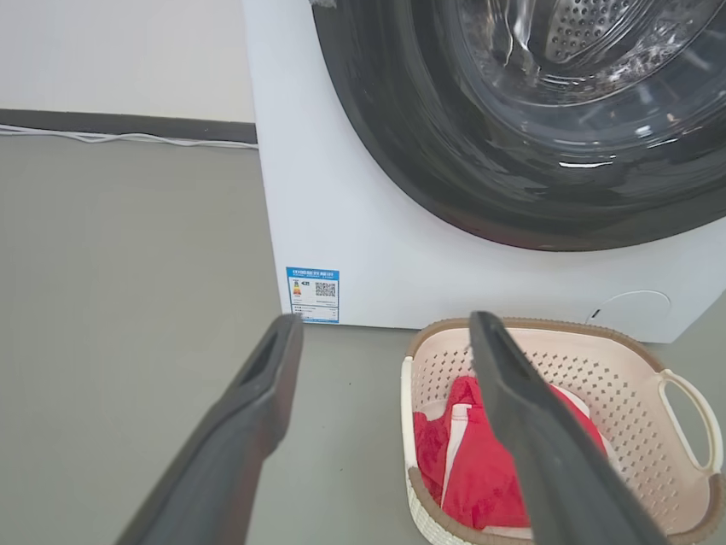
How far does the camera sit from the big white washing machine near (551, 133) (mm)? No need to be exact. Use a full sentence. Seen from the camera, the big white washing machine near (551, 133) lies at a depth of 412 millimetres.
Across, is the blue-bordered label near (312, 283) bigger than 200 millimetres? no
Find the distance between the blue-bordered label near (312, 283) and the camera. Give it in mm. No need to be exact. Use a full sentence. Judging by eye, the blue-bordered label near (312, 283) is 577 millimetres from the camera.
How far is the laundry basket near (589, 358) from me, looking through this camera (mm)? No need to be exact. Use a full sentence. Measured from the camera, the laundry basket near (589, 358) is 522 millimetres away.
